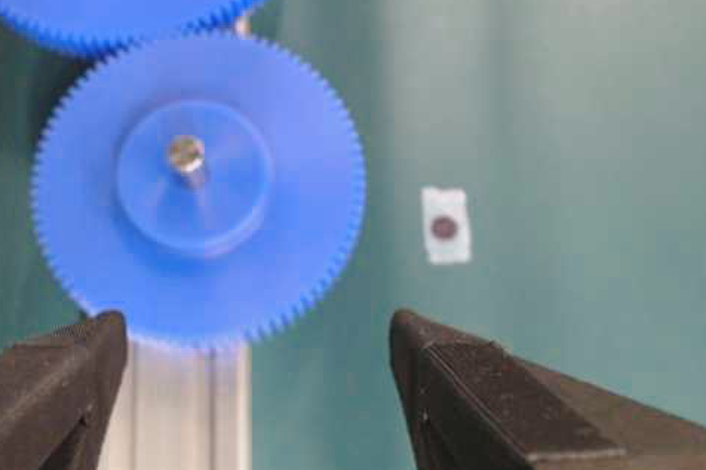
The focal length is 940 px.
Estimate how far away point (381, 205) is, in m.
0.386
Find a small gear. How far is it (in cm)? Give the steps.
Location: (199, 175)
Endpoints: (35, 164), (362, 214)
Apparent size = sqrt((362 - 35)**2 + (214 - 164)**2) = 331 px
Real size ~ 12.0 cm
Distance from the camera = focal length * real size / apparent size = 940 * 12.0 / 331 = 34.1 cm
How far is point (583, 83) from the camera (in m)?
0.397
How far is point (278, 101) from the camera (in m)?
0.343
